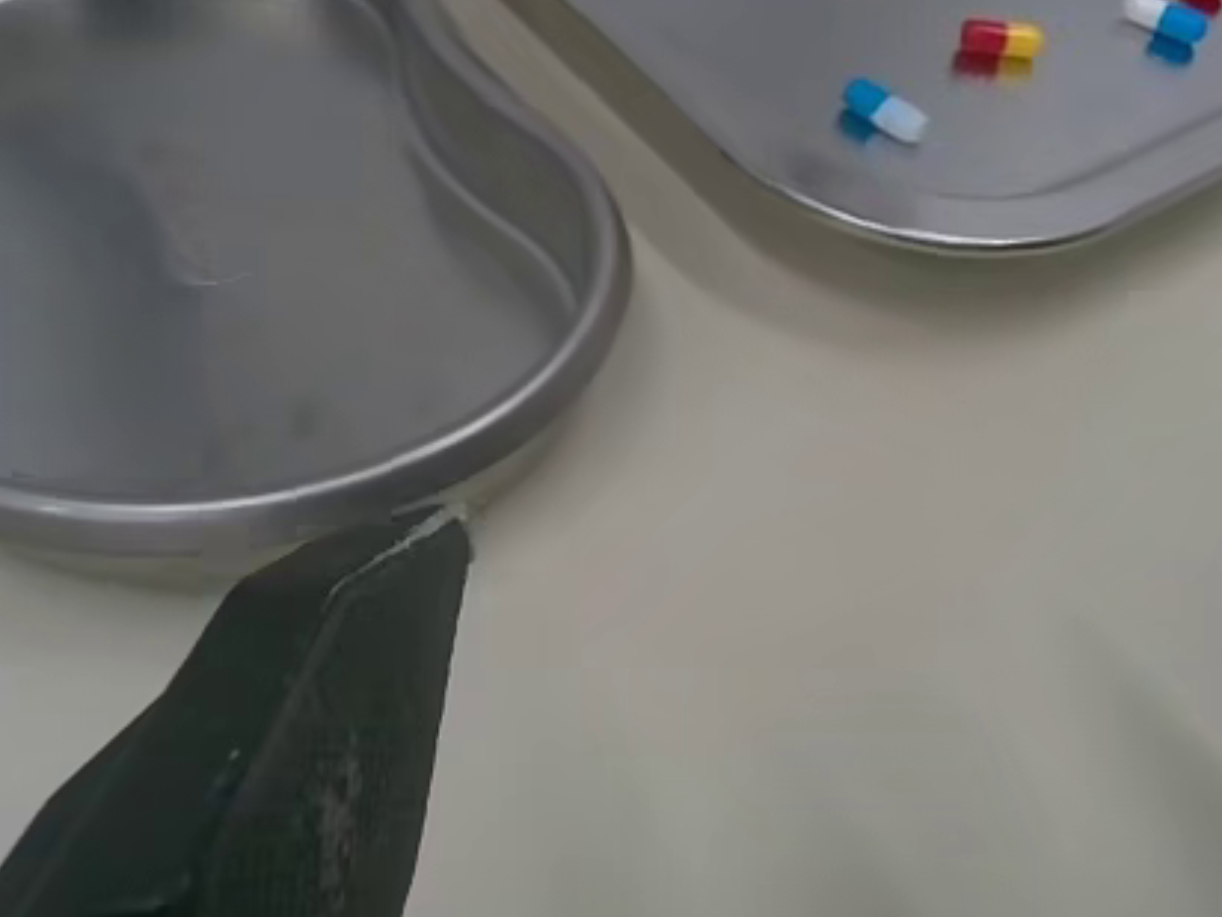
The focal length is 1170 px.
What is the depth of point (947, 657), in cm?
16.5
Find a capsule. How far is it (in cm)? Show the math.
Location: (867, 102)
Edge pixels: (846, 88), (920, 132)
Span in the image = sqrt((920 - 846)^2 + (132 - 88)^2) = 86 px
True span: about 1.8 cm
Depth = focal length * true span / span in the image = 1170 * 1.8 / 86 = 24.5 cm
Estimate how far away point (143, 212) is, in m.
0.195
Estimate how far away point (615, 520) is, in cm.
17.1
